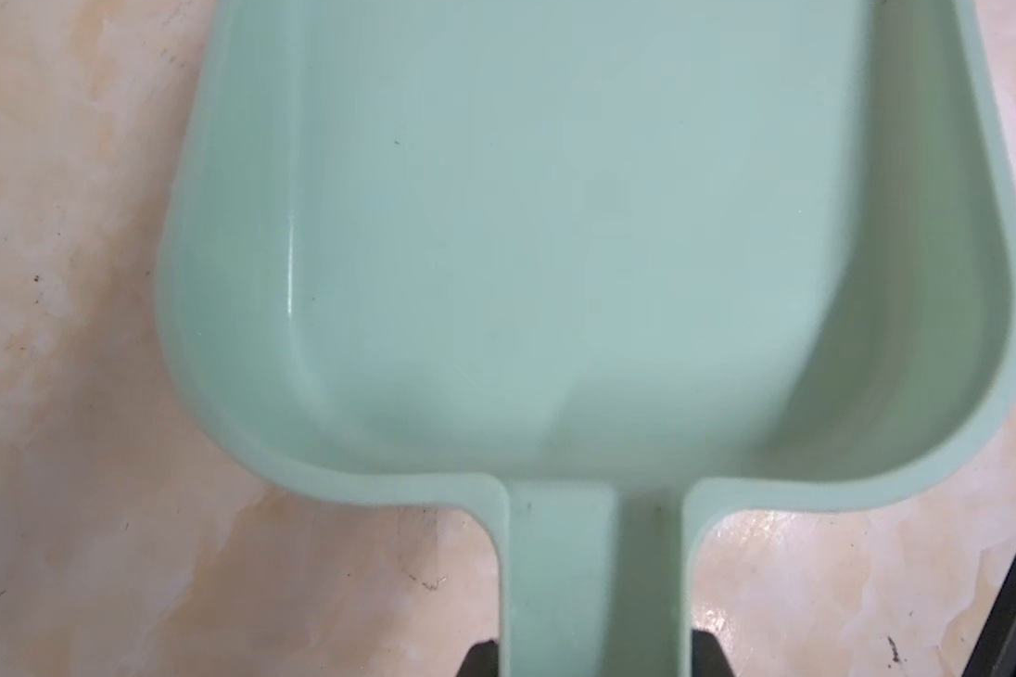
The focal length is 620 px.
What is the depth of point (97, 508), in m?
0.191
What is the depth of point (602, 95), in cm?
13.3
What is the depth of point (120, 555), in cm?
19.0
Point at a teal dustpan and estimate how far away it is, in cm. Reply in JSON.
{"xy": [593, 263], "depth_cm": 12.7}
